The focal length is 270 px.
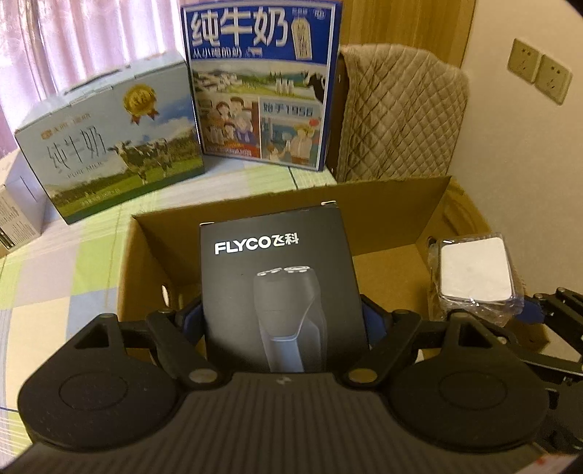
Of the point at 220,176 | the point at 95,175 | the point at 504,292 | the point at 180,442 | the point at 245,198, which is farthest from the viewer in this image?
the point at 220,176

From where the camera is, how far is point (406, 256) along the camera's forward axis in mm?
351

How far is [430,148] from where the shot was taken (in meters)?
0.627

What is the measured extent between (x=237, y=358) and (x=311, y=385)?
0.219 feet

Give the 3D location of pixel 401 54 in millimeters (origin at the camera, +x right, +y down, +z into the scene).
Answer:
(242, -368, 436)

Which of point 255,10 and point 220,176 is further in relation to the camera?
point 220,176

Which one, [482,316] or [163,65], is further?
[163,65]

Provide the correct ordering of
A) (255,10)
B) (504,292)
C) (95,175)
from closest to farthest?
(504,292)
(255,10)
(95,175)

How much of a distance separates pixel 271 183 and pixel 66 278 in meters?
0.364

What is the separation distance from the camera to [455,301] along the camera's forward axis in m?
0.150

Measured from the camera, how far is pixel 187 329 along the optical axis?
0.107 metres

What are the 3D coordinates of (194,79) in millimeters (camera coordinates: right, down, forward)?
(-142, -242, 363)

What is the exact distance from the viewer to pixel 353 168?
0.576 m

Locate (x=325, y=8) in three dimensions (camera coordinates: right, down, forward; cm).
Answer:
(5.1, -27.7, 24.9)

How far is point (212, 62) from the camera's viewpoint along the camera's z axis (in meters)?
0.338

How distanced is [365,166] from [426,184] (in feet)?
1.077

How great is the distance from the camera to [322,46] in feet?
0.958

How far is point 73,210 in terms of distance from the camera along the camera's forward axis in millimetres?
356

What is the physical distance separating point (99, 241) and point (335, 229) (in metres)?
0.383

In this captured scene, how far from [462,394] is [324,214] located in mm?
109

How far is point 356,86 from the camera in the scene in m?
0.441

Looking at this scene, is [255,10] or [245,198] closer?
[245,198]

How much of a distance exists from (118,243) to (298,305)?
345 millimetres
